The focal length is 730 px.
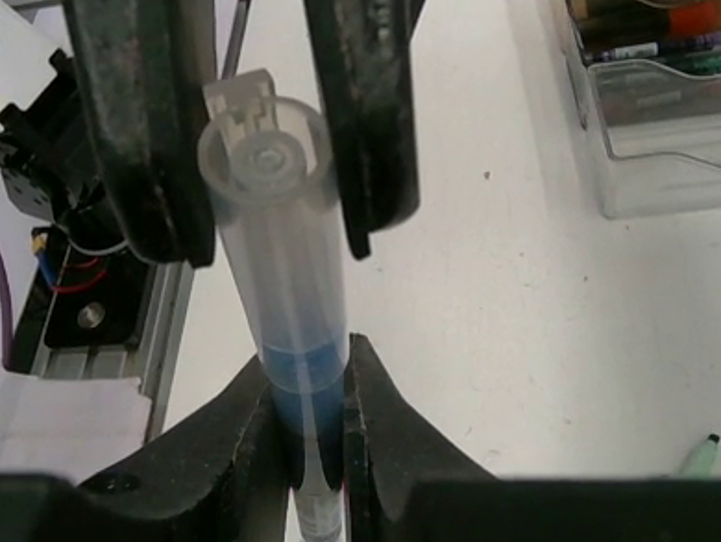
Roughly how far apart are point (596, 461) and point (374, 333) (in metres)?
0.151

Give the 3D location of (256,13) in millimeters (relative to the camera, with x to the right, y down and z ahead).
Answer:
(-97, -238, 668)

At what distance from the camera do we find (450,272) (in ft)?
1.559

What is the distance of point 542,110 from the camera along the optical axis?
1.756 feet

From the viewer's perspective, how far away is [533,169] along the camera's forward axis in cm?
50.8

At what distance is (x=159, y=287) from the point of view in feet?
1.659

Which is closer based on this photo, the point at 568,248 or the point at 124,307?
the point at 568,248

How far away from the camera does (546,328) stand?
441 millimetres

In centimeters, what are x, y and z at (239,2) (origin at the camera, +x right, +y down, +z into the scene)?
(-11.5, -25.5, 68.5)

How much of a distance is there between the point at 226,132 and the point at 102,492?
0.036 metres

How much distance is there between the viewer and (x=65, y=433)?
1.523 feet

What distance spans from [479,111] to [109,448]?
351 millimetres

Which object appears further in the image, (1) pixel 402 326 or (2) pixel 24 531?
(1) pixel 402 326

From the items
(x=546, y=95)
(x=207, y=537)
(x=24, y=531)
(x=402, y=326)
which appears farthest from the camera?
(x=546, y=95)

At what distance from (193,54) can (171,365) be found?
17.21 inches

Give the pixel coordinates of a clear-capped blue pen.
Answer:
(278,276)

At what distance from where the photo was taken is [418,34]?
60.8 cm

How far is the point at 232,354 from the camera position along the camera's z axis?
472 mm
